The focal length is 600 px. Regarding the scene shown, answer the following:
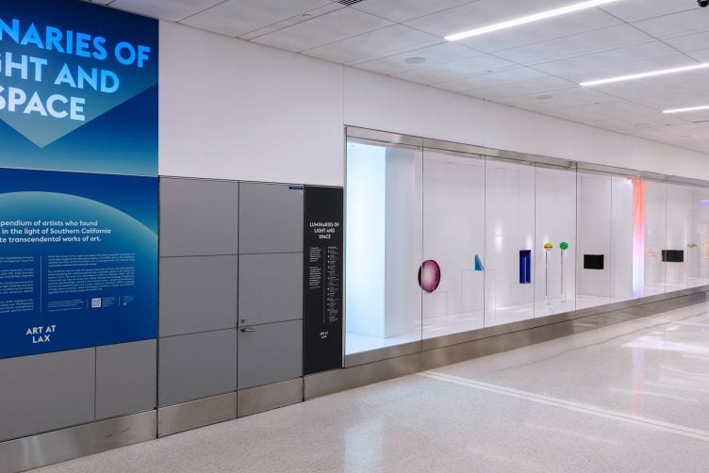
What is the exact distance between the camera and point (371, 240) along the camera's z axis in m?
9.15

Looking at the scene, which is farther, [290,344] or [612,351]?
[612,351]

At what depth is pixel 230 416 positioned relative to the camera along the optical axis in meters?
6.25

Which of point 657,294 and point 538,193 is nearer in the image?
point 538,193

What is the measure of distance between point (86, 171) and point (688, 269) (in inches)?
670

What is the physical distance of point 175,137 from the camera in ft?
19.2

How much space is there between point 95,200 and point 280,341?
2.54 meters

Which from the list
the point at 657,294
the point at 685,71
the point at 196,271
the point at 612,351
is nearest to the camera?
the point at 196,271

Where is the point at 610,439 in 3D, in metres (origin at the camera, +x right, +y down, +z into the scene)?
(2.46, 1.95, 5.87)

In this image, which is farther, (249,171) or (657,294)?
(657,294)

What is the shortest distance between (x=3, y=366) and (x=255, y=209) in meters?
2.79

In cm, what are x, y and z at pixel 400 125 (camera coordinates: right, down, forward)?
(62, -151, 814)

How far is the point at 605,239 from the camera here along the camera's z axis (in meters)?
13.6

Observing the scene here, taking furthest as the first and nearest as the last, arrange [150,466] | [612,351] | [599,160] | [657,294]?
[657,294], [599,160], [612,351], [150,466]

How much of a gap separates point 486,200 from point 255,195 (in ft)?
19.1

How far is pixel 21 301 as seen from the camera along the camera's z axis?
4888 mm

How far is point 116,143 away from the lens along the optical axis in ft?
17.9

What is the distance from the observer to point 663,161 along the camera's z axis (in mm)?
14583

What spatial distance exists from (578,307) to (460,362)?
408cm

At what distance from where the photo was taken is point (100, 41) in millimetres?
5366

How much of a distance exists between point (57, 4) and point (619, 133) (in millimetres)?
11383

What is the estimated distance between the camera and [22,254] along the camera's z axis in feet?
16.0

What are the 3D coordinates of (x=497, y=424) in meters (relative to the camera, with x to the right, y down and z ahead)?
(1.46, 1.93, 6.24)
